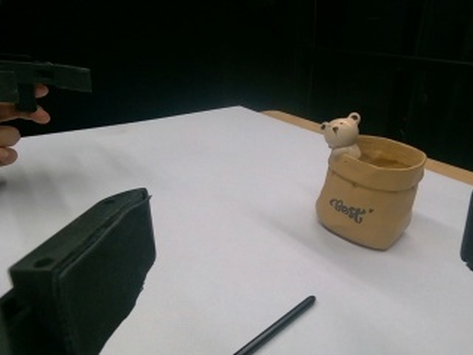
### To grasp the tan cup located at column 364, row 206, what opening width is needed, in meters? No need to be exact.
~0.07 meters

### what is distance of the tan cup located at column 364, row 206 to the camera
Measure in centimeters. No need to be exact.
~26 centimeters

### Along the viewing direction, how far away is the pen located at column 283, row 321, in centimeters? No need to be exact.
~20 centimeters

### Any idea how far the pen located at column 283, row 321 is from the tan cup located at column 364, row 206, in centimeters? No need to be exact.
~11 centimeters

